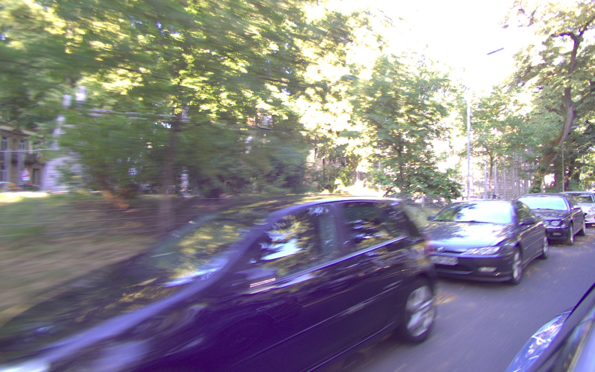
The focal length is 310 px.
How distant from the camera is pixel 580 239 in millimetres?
9284

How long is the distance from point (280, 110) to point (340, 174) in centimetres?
2832

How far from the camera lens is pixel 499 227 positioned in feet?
17.2

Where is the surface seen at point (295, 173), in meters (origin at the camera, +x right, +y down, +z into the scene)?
(-0.08, -0.39, 9.88)

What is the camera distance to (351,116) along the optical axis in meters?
11.6

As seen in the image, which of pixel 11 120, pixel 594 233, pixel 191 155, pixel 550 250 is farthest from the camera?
pixel 11 120

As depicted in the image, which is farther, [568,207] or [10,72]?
[568,207]

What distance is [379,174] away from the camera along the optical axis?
18255 millimetres

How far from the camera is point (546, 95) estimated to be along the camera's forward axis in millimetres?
21711

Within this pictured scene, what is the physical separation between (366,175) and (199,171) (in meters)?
26.7

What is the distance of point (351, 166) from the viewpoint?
29.0m

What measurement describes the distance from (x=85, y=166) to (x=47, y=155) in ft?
3.86

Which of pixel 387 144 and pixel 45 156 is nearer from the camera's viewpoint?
pixel 45 156

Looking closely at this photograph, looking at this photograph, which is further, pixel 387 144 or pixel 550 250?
pixel 387 144

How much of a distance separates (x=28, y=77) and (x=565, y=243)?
1224 cm

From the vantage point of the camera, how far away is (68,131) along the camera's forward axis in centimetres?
744

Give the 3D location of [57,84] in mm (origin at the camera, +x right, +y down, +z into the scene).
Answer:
(-4066, -1652, 5173)

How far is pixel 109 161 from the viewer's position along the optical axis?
23.1 feet

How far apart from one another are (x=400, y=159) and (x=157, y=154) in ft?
24.2

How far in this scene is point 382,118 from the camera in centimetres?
1001

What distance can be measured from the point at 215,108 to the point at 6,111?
19676mm

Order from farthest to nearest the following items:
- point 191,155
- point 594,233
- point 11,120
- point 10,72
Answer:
point 11,120
point 594,233
point 191,155
point 10,72

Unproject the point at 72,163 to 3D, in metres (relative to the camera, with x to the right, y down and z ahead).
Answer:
(-5.33, -0.51, 7.26)
